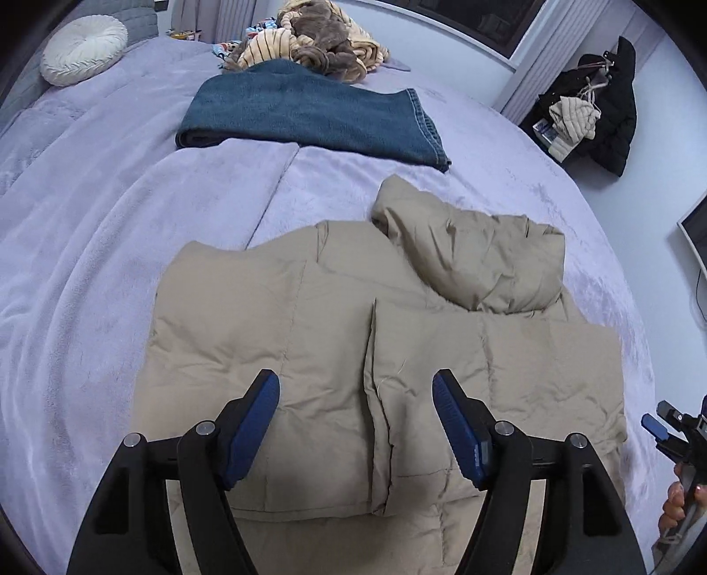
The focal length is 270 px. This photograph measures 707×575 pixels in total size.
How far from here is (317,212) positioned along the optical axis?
278 millimetres

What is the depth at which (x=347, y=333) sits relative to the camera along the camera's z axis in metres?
0.177

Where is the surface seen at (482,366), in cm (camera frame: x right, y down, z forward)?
(9.6, 4.9, 18.4)

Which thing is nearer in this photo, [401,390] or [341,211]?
[401,390]

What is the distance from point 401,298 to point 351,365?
0.238 feet

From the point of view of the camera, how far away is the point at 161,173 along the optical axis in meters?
0.225

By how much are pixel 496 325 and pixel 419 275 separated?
0.270ft

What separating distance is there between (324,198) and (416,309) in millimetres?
169

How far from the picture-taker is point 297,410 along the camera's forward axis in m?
0.153

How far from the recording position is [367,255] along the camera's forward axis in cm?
22.3

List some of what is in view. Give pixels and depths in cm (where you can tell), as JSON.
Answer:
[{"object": "round white cushion", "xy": [84, 48]}, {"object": "beige puffer jacket", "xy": [335, 354], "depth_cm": 17.0}, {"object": "lavender bed", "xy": [89, 265]}]

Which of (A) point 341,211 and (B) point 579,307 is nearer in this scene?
(A) point 341,211

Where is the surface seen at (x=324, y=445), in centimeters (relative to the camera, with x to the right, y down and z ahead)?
(-1.8, 8.6, 14.6)

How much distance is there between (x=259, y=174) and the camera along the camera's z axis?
275mm

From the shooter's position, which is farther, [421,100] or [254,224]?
[421,100]

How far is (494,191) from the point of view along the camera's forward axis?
0.441 meters

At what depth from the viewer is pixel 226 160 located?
0.266m

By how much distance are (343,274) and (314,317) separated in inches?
1.69
